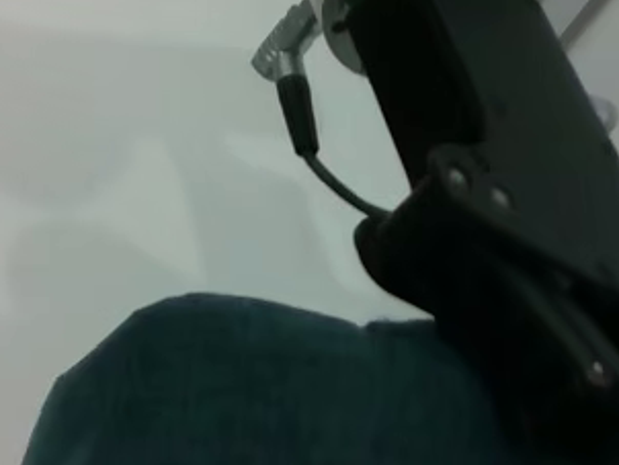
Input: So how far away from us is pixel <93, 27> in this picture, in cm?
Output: 59.9
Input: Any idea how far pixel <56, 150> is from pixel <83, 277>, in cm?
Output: 6.6
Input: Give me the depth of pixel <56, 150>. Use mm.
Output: 537
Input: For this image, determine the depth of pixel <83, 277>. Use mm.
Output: 502
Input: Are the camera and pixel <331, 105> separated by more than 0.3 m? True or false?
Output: True.
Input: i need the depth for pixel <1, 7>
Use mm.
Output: 575
